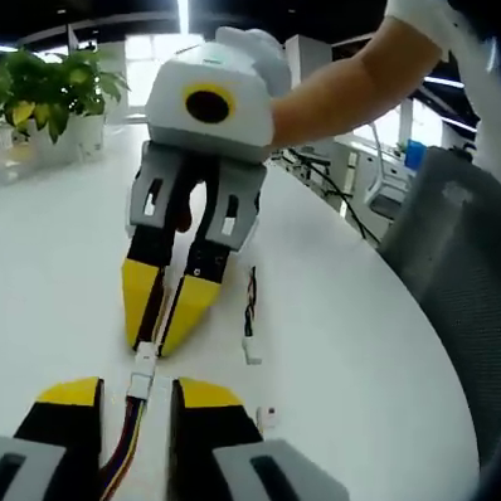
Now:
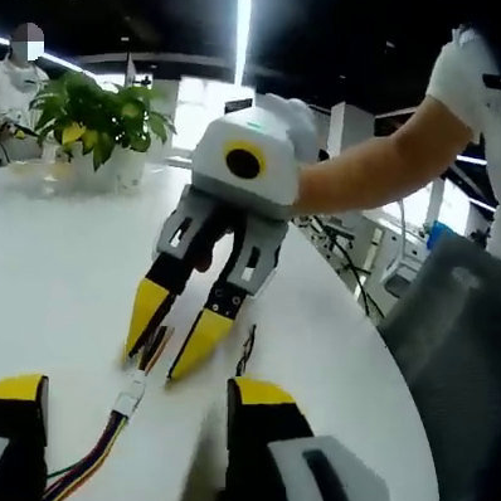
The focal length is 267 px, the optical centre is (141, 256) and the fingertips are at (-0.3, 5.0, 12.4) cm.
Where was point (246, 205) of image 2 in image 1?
[216, 152]
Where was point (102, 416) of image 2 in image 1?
[119, 403]
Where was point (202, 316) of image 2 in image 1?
[183, 285]
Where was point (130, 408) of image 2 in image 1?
[145, 388]
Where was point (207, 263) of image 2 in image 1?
[187, 222]
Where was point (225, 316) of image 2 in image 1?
[210, 279]
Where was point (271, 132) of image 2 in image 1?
[234, 67]
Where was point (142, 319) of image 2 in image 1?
[138, 300]
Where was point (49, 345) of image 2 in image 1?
[46, 339]
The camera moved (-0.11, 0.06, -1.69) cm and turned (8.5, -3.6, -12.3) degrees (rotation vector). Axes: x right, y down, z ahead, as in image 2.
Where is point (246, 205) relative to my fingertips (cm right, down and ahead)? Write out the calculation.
Same point in image 1: (216, 152)
Lens distortion: too large to triangulate
Depth ≈ 18.5 cm
Right of the camera ≈ 7.8 cm
Down from the camera ≈ -3.7 cm
From the fingertips = (right, down, depth) − fingertips = (7.8, -3.7, 18.5) − (-0.3, 5.0, 12.4) = (8.1, -8.7, 6.1) cm
Would closing now pinch that exact spot? no
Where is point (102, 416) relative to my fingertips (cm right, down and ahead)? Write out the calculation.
Same point in image 1: (119, 403)
Lens distortion: too large to triangulate
Depth ≈ 13.2 cm
Right of the camera ≈ -2.2 cm
Down from the camera ≈ 9.2 cm
From the fingertips = (right, down, depth) − fingertips = (-2.2, 9.2, 13.2) − (-0.3, 5.0, 12.4) = (-1.9, 4.2, 0.8) cm
Would closing now pinch that exact spot? no
